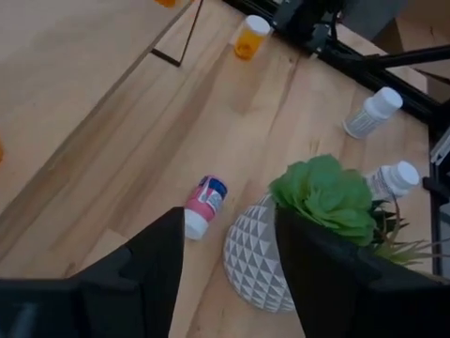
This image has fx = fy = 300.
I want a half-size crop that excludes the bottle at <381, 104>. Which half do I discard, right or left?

right

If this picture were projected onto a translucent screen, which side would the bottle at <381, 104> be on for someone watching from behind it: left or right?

left

